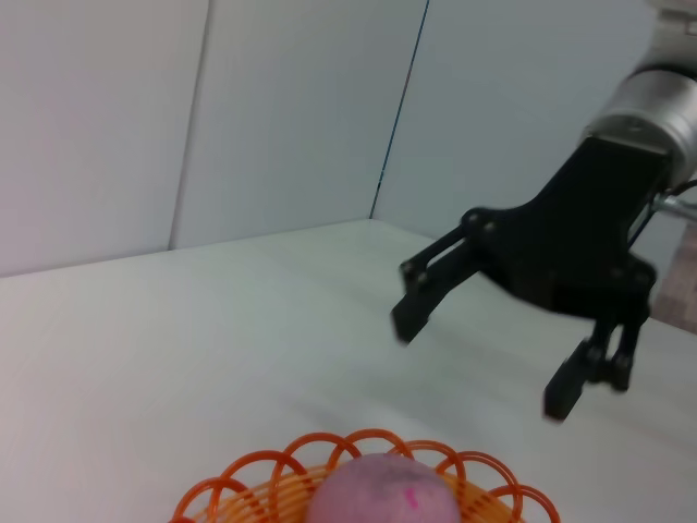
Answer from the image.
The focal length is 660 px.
### Where in the image do you see the peach, and how far from the camera (in centimeters)?
380,493, 25 cm

### Please report the distance between the lens and the spot at pixel 684,485. In centimeters, please. Round it.
41

### I want to know how far the spot at pixel 126,272 is from the camera. In centimeters, please. Round it.
52

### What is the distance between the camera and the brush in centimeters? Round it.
Not in frame

